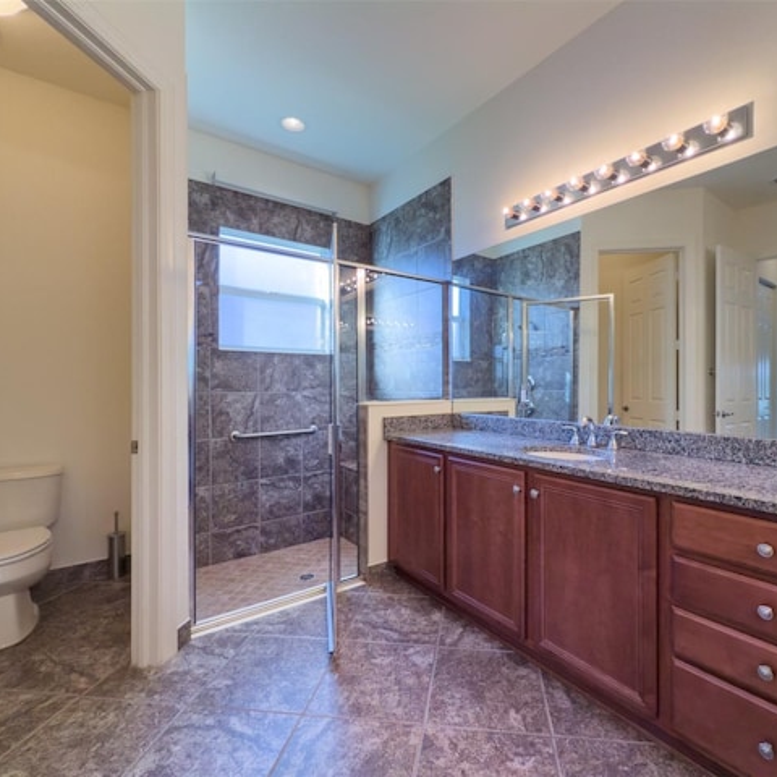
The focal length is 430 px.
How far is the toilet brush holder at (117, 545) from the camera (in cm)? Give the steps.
Opposite edges: (116, 511), (116, 581)
Real span ≈ 41.3 cm
Span in the image = 581 − 511 = 70 px
Distance from the camera = focal length × real span ÷ span in the image = 430 × 41.3 ÷ 70 = 253.7 cm
